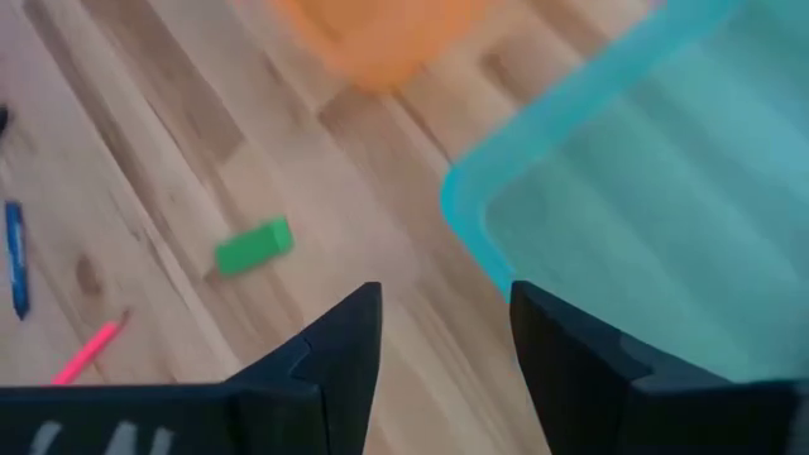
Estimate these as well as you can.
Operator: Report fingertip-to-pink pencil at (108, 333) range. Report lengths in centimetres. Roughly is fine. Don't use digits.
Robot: Twenty-eight centimetres
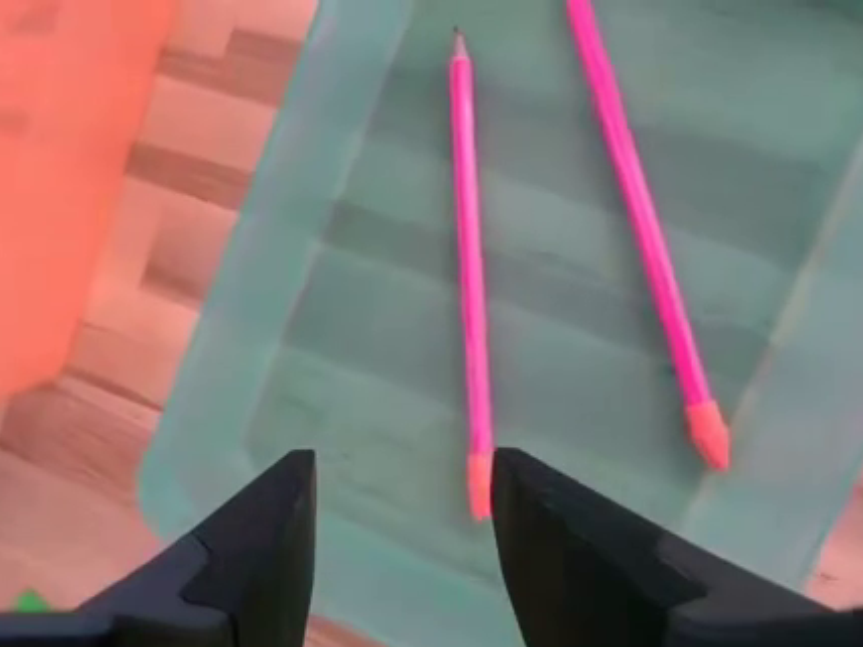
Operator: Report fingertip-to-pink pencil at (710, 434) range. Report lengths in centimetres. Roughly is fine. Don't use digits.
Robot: Seventeen centimetres
